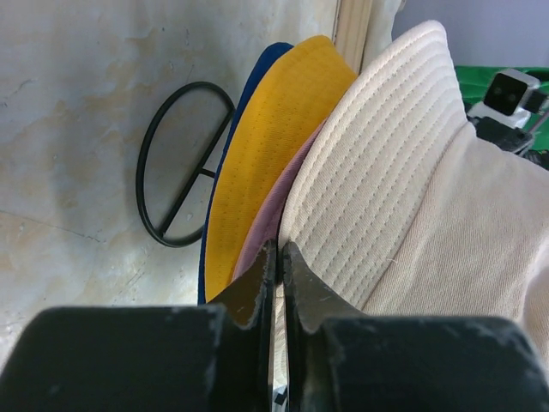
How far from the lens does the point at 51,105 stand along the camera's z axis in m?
0.164

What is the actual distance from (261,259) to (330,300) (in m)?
0.041

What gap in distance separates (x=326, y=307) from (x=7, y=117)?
0.533ft

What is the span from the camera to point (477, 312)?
0.576ft

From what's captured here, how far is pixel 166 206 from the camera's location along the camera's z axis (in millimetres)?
270

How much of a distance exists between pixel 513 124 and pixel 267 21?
0.967 feet

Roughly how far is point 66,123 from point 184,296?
0.208 meters

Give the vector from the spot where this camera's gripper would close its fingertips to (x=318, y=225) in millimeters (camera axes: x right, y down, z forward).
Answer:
(18, -10, 10)

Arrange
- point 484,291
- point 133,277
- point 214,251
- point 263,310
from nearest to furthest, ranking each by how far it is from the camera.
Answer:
1. point 263,310
2. point 214,251
3. point 484,291
4. point 133,277

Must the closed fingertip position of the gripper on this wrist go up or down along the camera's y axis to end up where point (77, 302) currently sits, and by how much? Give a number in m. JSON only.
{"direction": "down", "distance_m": 0.042}

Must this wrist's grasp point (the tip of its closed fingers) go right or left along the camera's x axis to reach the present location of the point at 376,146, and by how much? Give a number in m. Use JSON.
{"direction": "right", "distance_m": 0.049}

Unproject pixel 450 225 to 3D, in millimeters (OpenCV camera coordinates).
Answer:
(98, 11, 190)

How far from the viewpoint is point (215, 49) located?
0.274 metres

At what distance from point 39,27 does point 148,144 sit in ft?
0.294

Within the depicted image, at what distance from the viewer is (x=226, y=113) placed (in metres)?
0.315

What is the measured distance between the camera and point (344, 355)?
0.032 m

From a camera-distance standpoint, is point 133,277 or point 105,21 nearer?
point 105,21

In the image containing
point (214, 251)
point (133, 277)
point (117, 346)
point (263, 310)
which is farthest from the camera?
point (133, 277)

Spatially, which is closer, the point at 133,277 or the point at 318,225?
the point at 318,225

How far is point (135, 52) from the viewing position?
20.2 centimetres

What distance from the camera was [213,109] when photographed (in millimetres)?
294

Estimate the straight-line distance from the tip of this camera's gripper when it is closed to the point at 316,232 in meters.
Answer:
0.021

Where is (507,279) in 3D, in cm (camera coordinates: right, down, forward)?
(12.3, 3.9, 17.9)

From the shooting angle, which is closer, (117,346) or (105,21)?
(117,346)

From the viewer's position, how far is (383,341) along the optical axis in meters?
0.032

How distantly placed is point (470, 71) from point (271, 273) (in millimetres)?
569

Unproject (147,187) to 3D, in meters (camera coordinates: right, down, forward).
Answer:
(-0.096, -0.014, 0.243)
